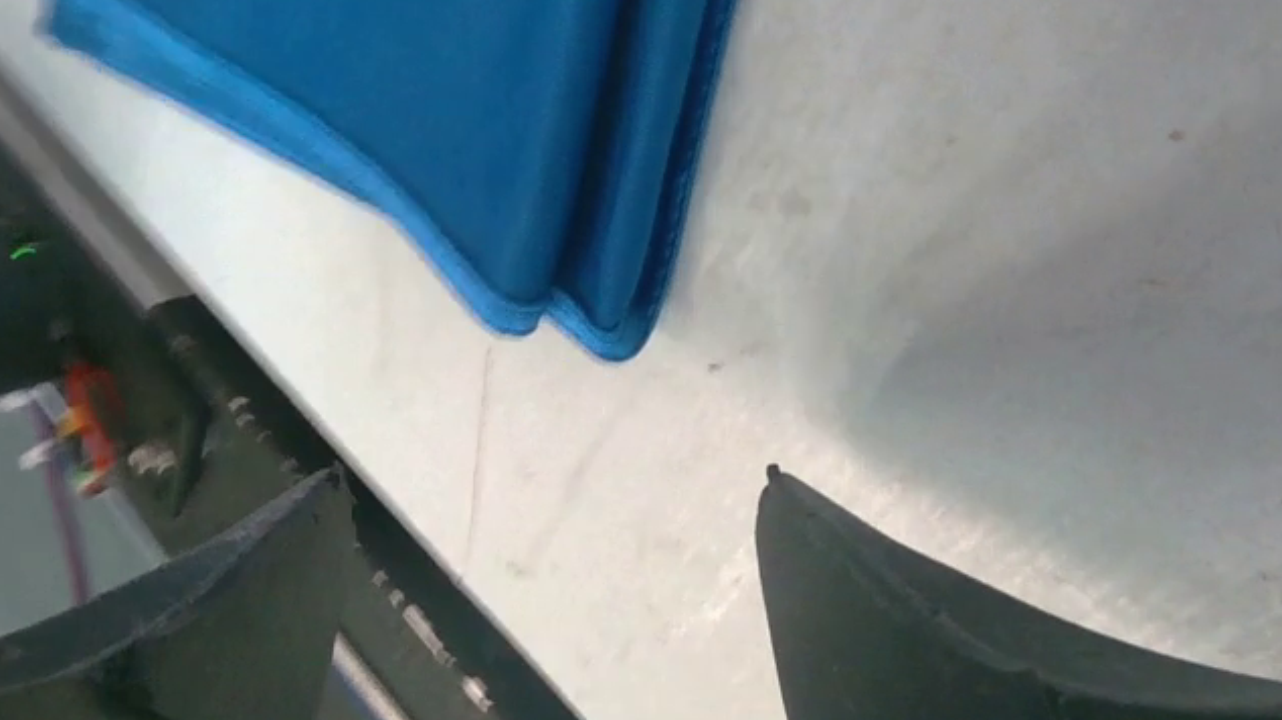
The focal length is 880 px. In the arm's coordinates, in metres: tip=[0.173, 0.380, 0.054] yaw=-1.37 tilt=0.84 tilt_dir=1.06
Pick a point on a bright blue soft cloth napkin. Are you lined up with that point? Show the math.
Bright blue soft cloth napkin: pixel (455, 51)
Spot straight below the gripper: (689, 411)
Error right in the image ≈ -0.052 m
Error up in the image ≈ 0.070 m
Image right, in the arm's axes = (cos(yaw), sin(yaw)) = (cos(-1.37), sin(-1.37)) = (0.199, -0.980)
Image up, in the arm's axes = (-sin(yaw), cos(yaw)) = (0.980, 0.199)
Move = error right * image right + error up * image up = -0.052 * (0.199, -0.980) + 0.070 * (0.980, 0.199) = (0.058, 0.065) m
Target = tip + move = (0.173, 0.380) + (0.058, 0.065) = (0.231, 0.445) m
Length of the move = sqrt(0.058^2 + 0.065^2) = 0.087 m
Lined up (within 0.02 m)? 0.087 >= 0.02, so no
